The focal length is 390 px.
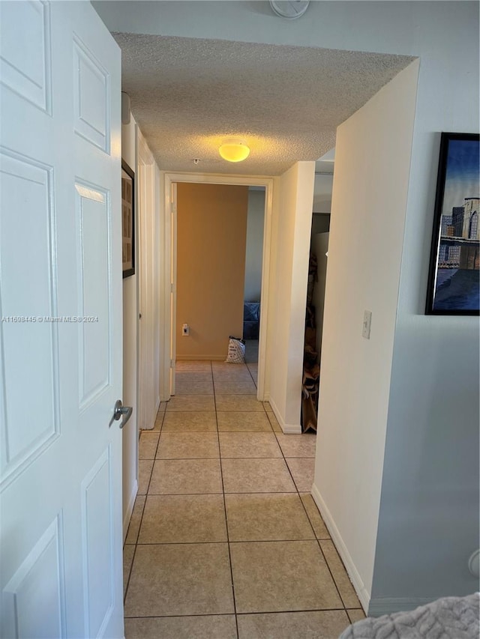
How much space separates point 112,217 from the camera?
4.05ft

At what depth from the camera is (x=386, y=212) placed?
5.01 ft

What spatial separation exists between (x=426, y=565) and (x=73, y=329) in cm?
168

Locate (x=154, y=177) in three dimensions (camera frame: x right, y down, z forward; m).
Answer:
(-0.66, -1.09, 3.00)

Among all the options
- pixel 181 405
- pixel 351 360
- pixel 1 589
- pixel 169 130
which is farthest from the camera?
pixel 181 405

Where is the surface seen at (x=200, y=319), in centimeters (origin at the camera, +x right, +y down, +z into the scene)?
(-53, 0, 528)

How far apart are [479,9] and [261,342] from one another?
2923 millimetres

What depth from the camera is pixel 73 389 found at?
3.29 ft

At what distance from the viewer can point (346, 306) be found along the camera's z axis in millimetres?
1943

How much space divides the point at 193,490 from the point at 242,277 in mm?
3287

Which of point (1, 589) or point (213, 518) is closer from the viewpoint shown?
point (1, 589)

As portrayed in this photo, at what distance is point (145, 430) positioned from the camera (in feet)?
10.4

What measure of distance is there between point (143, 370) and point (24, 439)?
7.39 ft

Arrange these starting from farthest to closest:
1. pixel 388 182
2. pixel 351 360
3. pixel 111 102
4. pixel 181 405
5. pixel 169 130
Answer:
pixel 181 405
pixel 169 130
pixel 351 360
pixel 388 182
pixel 111 102

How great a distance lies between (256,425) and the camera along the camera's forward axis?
11.1 feet

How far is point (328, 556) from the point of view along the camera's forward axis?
6.33ft

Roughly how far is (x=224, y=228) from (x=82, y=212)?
4.17 metres

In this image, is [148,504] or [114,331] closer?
[114,331]

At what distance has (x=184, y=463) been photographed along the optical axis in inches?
107

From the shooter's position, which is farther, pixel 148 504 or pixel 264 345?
pixel 264 345

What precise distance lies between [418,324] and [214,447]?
6.51 feet

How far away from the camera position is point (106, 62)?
3.69 ft

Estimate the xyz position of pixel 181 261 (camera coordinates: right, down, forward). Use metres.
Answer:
(-0.77, -0.76, 5.12)
